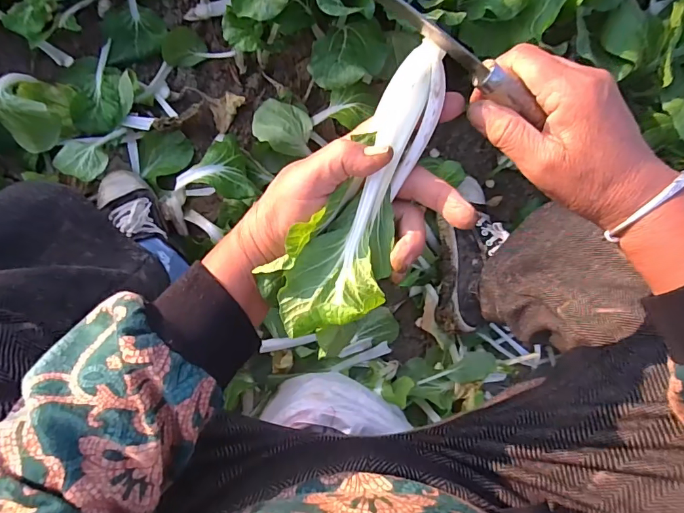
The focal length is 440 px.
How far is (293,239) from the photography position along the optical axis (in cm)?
25.8

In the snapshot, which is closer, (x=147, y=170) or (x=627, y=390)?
(x=627, y=390)

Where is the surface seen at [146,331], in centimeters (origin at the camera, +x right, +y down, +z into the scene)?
(-11.3, 4.3, 25.2)

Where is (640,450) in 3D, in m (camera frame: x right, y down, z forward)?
(0.223, 0.145, 0.326)

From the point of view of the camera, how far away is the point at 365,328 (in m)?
0.686

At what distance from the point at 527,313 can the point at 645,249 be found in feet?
1.041

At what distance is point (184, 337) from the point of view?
0.853ft

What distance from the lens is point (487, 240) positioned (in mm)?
641

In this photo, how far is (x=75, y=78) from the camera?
2.103 ft

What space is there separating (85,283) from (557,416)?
1.434 feet

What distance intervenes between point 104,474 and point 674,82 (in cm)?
71.7

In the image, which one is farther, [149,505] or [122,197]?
[122,197]

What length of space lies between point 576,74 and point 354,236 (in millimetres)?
155

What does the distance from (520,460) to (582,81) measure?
286mm

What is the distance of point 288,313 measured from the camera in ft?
0.893

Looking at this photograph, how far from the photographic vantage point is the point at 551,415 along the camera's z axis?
36.4 cm

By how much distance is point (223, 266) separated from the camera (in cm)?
27.8

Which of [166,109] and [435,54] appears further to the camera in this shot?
[166,109]

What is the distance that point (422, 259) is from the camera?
2.219 feet

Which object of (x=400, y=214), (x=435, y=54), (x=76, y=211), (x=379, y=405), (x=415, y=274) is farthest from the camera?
(x=415, y=274)

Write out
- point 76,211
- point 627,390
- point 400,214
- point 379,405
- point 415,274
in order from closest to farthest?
point 400,214 < point 627,390 < point 76,211 < point 379,405 < point 415,274

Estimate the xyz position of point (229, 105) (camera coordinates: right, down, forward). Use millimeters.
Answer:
(-171, -230, 662)
